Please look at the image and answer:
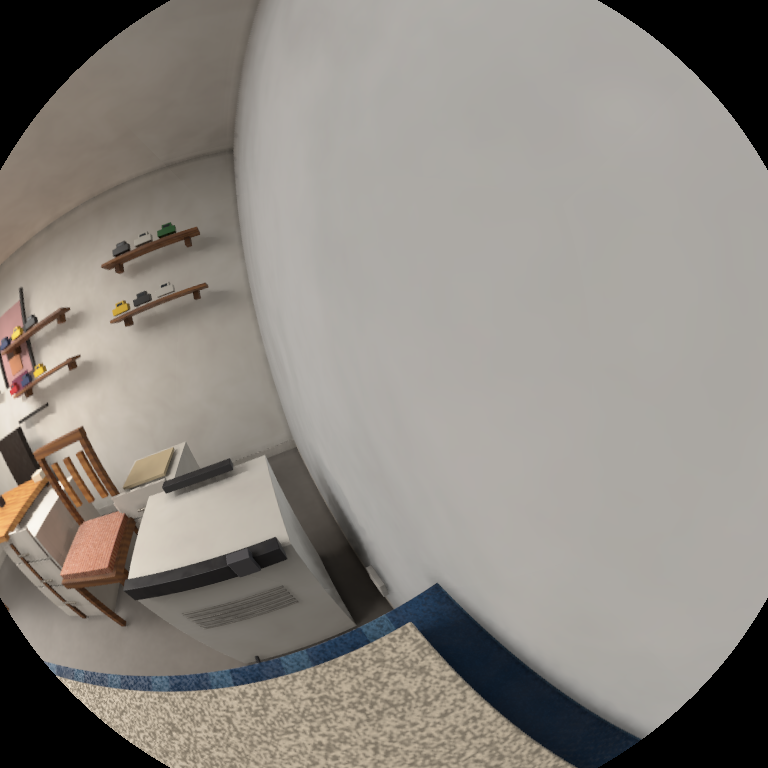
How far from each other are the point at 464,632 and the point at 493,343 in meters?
0.298

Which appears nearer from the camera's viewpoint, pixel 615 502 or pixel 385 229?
pixel 615 502

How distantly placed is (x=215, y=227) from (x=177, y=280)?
18.69 inches

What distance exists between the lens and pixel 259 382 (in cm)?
191.6

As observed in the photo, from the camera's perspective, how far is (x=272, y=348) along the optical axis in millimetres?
1130

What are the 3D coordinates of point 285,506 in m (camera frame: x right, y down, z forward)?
(-0.344, 0.428, 0.814)

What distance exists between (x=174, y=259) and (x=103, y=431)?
4.922ft

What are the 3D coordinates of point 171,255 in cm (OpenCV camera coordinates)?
(-153.1, -92.6, 131.3)

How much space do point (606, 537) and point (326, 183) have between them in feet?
0.971

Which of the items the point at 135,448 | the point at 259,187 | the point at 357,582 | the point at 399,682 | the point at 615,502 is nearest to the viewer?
the point at 615,502

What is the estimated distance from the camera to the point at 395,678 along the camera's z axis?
123mm

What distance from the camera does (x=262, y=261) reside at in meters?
0.679

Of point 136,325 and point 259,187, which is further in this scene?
point 136,325

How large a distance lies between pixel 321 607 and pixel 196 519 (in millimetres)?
491

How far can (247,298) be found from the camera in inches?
67.37

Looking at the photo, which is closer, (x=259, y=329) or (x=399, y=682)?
(x=399, y=682)

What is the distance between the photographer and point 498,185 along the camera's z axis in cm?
7.0

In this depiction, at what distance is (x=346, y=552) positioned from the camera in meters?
1.159

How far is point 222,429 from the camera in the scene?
183.5 centimetres

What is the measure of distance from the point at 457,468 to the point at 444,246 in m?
0.125

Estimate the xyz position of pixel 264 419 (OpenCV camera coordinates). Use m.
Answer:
(-0.977, 0.290, 2.004)

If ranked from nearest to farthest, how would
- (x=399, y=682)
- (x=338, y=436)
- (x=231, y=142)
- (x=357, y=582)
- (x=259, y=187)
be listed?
(x=399, y=682) → (x=338, y=436) → (x=259, y=187) → (x=357, y=582) → (x=231, y=142)

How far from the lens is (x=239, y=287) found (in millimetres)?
1658
